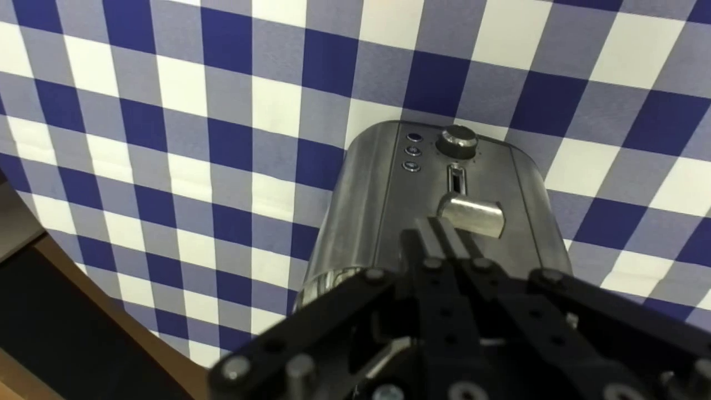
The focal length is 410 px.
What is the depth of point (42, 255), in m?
0.76
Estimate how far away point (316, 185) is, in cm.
36.4
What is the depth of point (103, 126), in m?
0.38
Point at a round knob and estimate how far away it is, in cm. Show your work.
Location: (458, 142)
Endpoints: (438, 137), (476, 146)
Size in the image = √((476 - 438)² + (146 - 137)²) = 39 px
True size ≈ 2.5 cm
Distance from the camera = focal length × true size / size in the image = 410 × 2.5 / 39 = 26.3 cm
